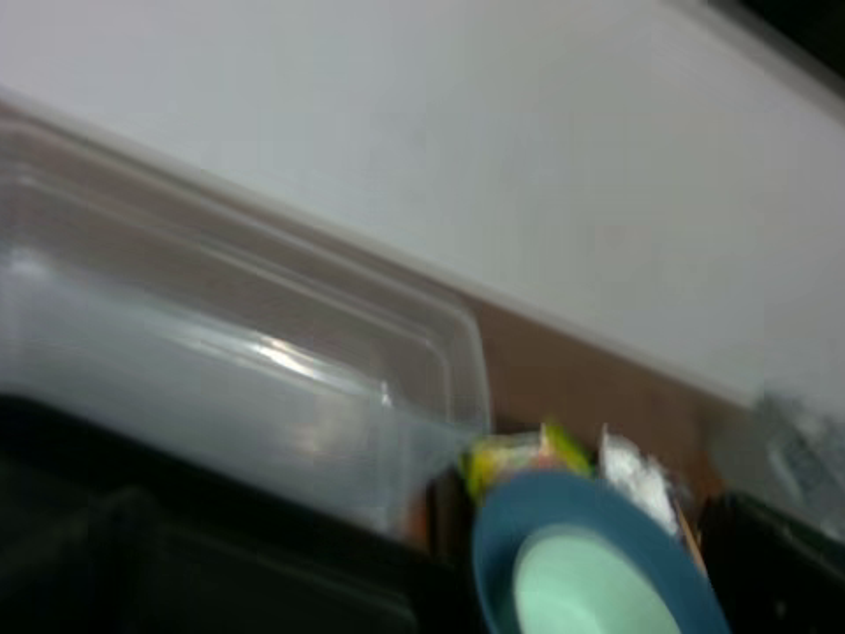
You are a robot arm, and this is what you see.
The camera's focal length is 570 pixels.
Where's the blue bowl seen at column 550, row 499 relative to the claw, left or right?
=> right
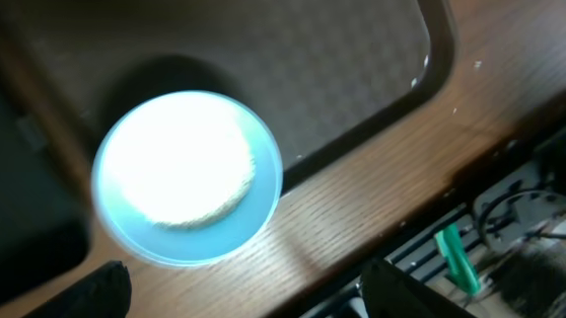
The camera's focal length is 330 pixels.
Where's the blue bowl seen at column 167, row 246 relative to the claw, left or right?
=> left
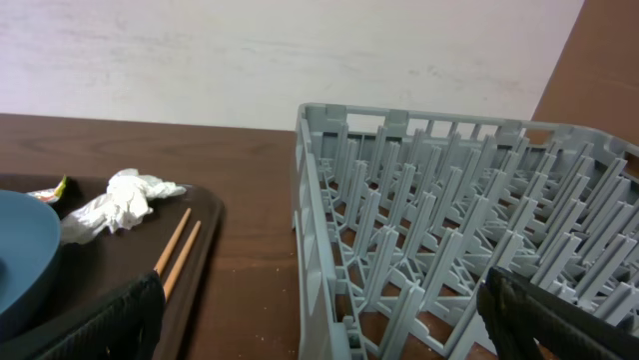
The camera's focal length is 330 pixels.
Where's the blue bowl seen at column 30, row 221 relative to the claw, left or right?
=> left
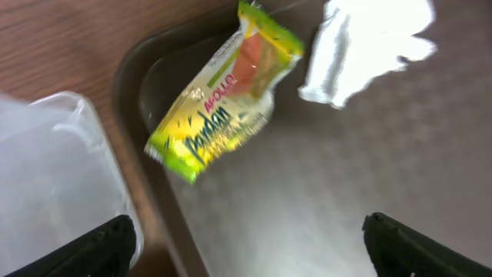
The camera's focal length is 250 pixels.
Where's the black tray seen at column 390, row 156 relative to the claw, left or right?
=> right
